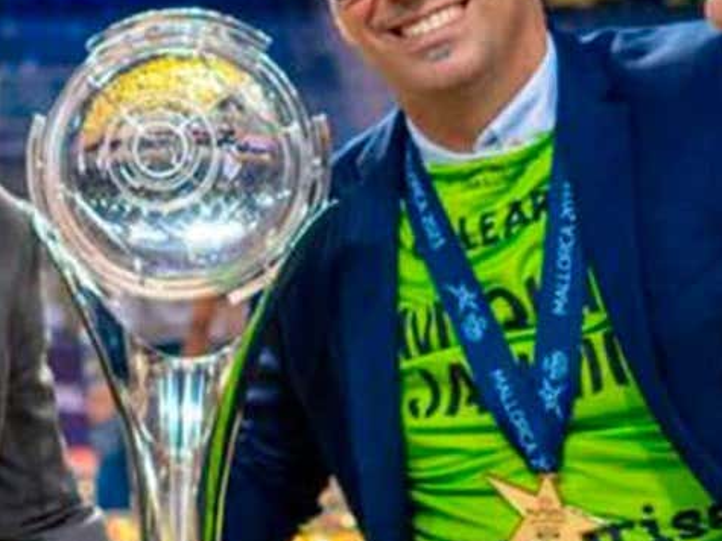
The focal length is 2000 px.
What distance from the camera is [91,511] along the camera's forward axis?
2.27m

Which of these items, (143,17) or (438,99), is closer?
(143,17)

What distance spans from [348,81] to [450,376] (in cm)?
1792

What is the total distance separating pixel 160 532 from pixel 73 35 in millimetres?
19910

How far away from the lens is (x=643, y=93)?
6.82 feet

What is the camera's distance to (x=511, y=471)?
6.57 ft

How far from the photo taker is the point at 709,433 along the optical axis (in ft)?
6.35

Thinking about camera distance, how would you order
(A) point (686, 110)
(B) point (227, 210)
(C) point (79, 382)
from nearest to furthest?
(B) point (227, 210)
(A) point (686, 110)
(C) point (79, 382)

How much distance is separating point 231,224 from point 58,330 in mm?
8086

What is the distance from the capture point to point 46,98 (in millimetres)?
17081

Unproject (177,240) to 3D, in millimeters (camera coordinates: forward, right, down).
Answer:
(1730, -160, -26)

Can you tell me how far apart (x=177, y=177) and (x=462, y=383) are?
449mm

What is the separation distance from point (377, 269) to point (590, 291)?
8.7 inches

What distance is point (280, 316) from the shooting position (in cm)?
217

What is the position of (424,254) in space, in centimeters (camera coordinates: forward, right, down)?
(204, 6, -2)

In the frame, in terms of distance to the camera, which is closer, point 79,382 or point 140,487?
point 140,487

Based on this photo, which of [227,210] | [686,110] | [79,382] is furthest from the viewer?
[79,382]

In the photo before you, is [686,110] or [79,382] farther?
[79,382]

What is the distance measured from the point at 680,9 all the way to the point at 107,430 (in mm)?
15481

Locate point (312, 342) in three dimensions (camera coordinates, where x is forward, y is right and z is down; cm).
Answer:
(214, -5, 8)

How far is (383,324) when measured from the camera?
2.04 meters

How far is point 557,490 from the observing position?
78.3 inches

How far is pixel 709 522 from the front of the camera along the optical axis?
6.54ft
